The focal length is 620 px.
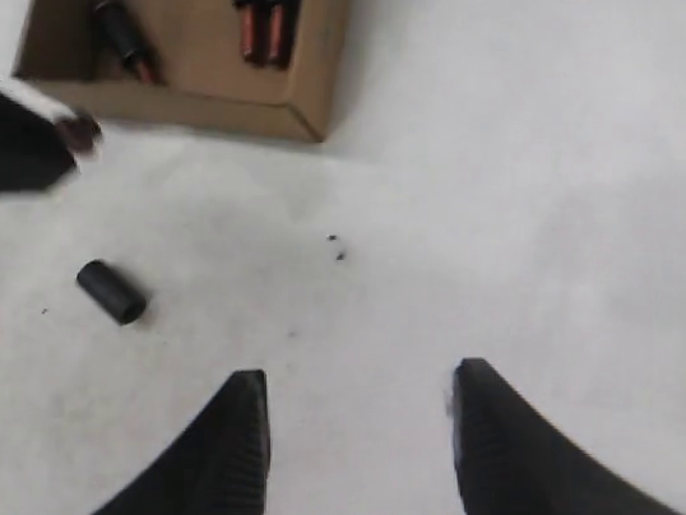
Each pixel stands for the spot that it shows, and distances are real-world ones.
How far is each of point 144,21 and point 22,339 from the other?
0.610ft

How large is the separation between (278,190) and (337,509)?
15.3 cm

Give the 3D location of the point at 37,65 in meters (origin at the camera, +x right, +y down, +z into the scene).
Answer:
(-0.156, -0.098, 0.320)

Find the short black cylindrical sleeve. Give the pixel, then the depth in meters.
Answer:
[112, 291], 0.323 meters

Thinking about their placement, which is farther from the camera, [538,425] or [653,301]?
[653,301]

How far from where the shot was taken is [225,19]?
1.114ft

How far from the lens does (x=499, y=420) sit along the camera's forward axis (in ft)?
0.305

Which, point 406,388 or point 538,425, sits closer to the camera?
point 538,425

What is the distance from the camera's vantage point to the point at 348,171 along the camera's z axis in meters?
0.312

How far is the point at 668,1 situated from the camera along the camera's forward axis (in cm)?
28.7

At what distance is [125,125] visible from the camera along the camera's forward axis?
1.127 feet

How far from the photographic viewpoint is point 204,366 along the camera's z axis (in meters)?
0.315

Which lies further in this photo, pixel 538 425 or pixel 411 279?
pixel 411 279

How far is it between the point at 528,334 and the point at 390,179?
0.319 feet

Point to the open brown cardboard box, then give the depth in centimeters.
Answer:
(195, 105), 29.0 centimeters

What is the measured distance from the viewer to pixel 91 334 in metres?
0.331

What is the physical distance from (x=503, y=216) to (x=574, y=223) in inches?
1.24

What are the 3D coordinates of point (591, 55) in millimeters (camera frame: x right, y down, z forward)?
(118, -96, 292)

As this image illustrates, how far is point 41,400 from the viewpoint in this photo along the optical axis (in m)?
0.332
